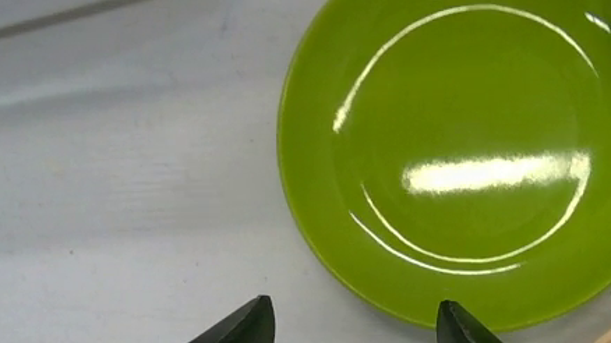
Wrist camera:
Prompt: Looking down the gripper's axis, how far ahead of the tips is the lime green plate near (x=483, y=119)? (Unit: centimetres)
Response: 9.3 centimetres ahead.

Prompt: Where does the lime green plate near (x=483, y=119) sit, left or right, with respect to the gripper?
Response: I'd say right.

